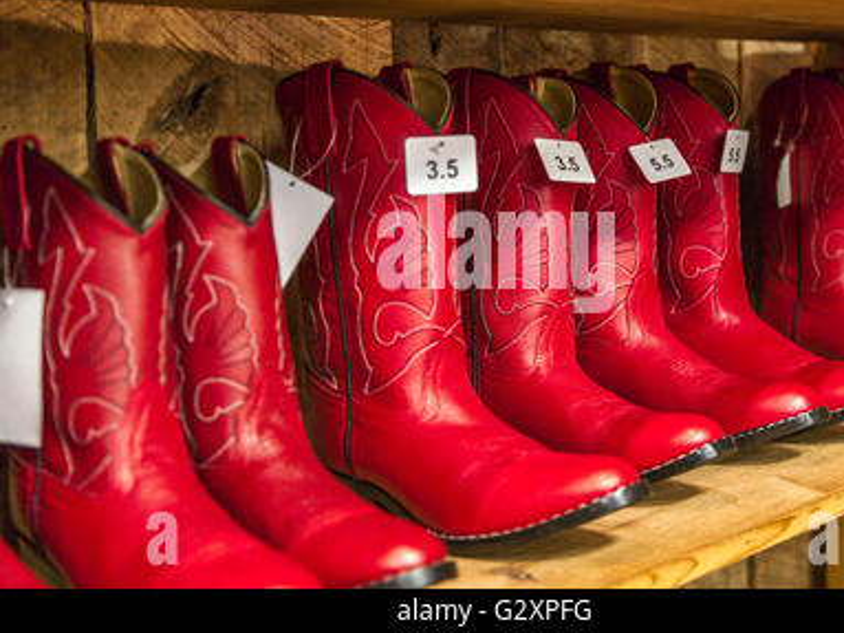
Quick check: the red cowboy boot near (410, 331) wider than 200 mm? No
So how long's the red cowboy boot near (410, 331) (millimeters)? I make the red cowboy boot near (410, 331) about 276 mm.
Estimate the distance from the camera to the white price tag near (294, 217). Report lengths in millimeters. 874 mm, roughly.
